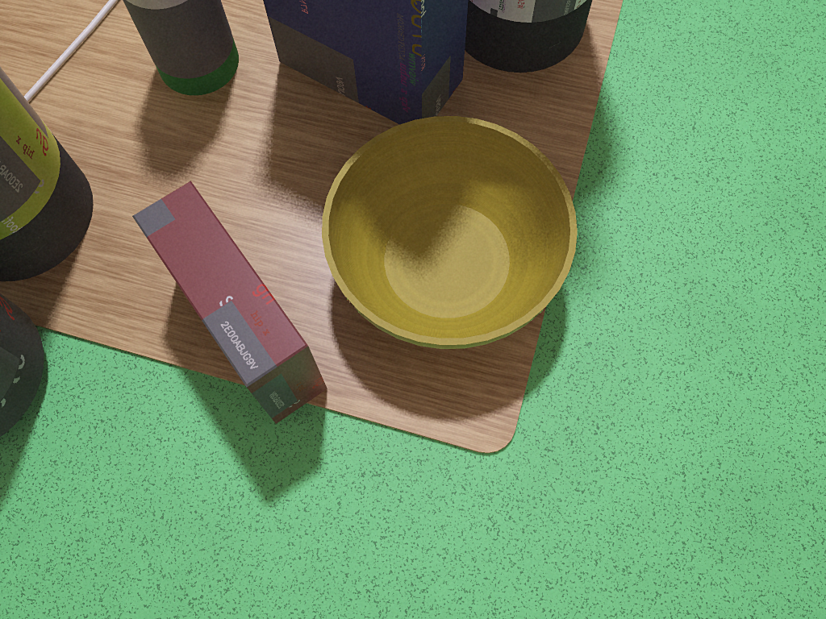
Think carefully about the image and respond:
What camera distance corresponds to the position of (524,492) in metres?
0.358

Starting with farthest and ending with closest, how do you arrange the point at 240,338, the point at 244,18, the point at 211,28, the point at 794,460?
the point at 244,18
the point at 211,28
the point at 794,460
the point at 240,338

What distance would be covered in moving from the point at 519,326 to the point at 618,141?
0.468 ft

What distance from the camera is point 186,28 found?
38.7 centimetres

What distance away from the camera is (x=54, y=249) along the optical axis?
1.277ft

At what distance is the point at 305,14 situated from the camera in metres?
0.386

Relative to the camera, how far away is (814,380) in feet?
1.230

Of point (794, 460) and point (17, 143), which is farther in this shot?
point (794, 460)

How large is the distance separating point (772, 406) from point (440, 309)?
16.1 cm

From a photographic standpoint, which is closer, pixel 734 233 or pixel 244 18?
pixel 734 233

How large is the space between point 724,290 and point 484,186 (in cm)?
12.9

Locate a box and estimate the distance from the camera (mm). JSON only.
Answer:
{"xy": [232, 301], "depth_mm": 320}

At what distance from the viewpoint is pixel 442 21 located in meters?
0.362

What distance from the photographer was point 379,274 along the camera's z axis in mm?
387

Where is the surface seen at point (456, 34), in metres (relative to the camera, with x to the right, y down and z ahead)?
(0.021, -0.134, 0.388)

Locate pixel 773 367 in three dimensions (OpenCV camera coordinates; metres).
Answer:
(0.171, 0.027, 0.377)

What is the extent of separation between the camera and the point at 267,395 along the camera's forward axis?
1.081ft

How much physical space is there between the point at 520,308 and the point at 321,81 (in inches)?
6.74
